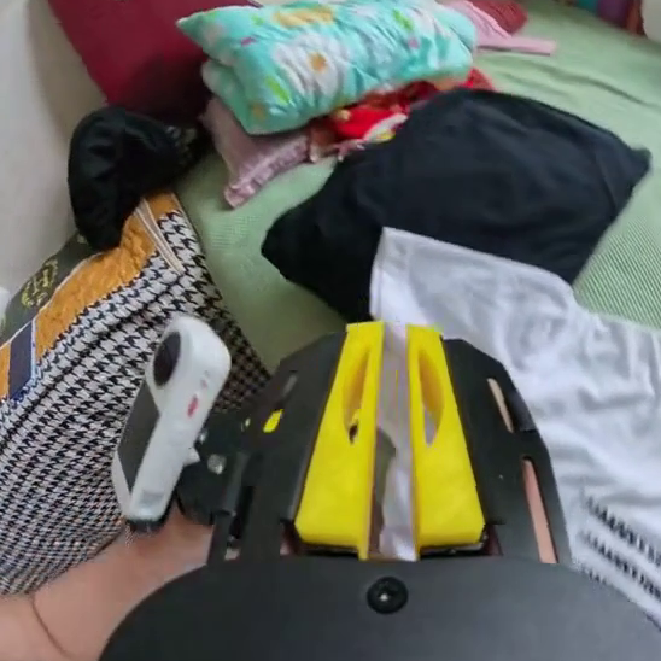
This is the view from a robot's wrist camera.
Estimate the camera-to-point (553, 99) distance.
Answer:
Approximately 50 cm.
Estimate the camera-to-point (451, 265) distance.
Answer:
Approximately 29 cm.
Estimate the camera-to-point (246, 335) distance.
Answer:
Approximately 50 cm.
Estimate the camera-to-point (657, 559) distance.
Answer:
Approximately 17 cm.
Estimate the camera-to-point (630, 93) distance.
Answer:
Approximately 45 cm.
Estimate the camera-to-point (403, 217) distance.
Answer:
Approximately 30 cm.
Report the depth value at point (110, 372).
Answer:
Approximately 56 cm.
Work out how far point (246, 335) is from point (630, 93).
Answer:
Approximately 97 cm.
